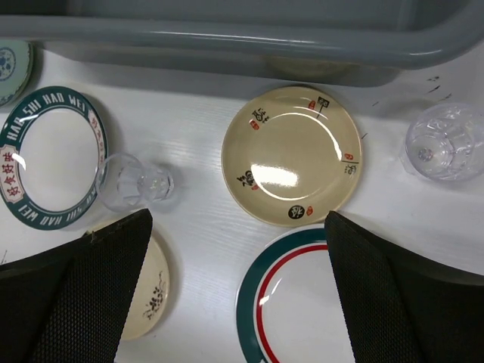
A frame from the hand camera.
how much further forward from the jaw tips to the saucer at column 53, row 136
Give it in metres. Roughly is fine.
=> 0.24 m
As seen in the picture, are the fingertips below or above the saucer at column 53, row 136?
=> below
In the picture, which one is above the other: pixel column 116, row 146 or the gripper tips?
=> pixel column 116, row 146
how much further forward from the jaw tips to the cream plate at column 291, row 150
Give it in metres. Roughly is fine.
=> 0.16 m
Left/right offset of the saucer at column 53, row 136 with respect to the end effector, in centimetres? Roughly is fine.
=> 28 cm to the left
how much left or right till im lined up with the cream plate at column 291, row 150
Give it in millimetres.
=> 52 mm to the right
